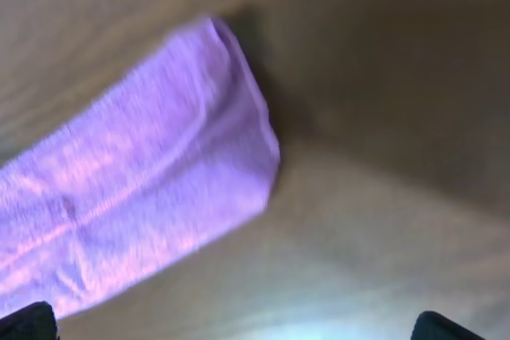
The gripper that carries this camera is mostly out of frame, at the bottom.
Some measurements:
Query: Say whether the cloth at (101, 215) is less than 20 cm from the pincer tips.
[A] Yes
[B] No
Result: [A] Yes
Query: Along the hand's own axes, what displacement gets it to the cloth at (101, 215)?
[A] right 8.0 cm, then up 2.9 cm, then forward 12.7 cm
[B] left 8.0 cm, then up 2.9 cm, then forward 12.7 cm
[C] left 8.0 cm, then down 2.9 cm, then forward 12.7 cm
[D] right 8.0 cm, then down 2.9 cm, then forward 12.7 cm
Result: [C] left 8.0 cm, then down 2.9 cm, then forward 12.7 cm
